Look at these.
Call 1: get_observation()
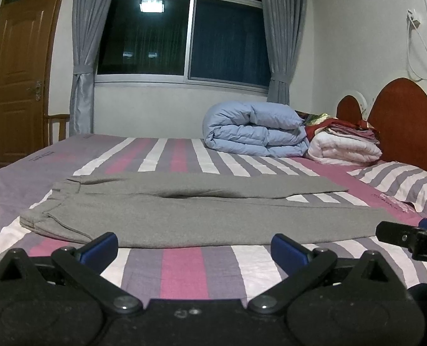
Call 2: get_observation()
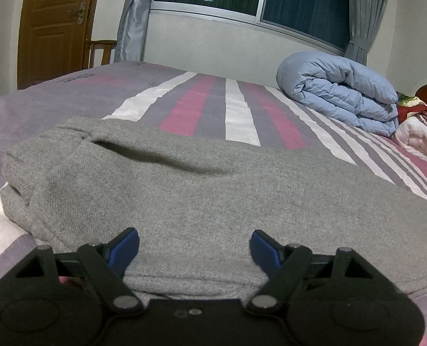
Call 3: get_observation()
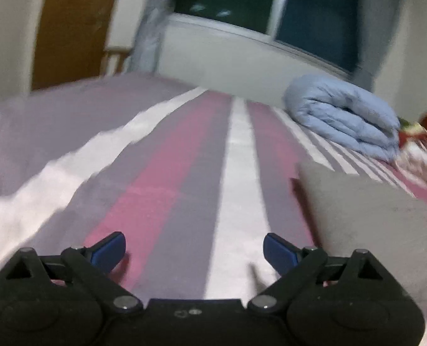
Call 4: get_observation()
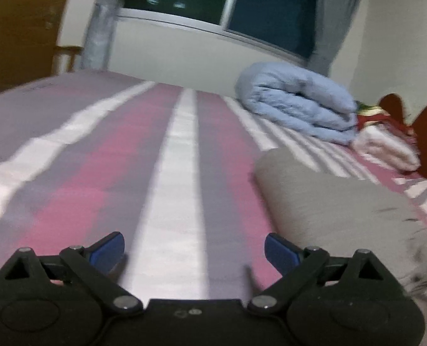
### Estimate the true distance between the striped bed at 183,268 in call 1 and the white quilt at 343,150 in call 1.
48.1 inches

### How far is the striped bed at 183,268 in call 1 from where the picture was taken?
11.6 inches

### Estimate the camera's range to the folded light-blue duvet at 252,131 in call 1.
46.2 inches

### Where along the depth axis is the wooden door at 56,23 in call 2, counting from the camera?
52.3 inches

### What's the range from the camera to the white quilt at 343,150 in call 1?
47.0 inches

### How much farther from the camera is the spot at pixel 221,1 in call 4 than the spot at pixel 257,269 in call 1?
47.3 inches

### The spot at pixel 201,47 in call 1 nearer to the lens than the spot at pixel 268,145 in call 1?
nope

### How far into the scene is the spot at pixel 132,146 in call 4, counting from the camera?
14.5 inches

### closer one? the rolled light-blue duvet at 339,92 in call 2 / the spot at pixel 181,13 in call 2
the rolled light-blue duvet at 339,92 in call 2

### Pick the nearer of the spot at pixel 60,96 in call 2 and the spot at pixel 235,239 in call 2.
the spot at pixel 235,239 in call 2

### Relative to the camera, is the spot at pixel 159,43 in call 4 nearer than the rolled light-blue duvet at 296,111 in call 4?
nope

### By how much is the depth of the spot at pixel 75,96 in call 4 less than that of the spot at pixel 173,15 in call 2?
35.2 inches

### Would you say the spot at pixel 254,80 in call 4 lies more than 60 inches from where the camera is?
nope

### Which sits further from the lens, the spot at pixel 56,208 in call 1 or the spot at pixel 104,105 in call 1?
the spot at pixel 104,105 in call 1

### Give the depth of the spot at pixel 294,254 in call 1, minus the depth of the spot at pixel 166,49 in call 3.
-59.8 inches

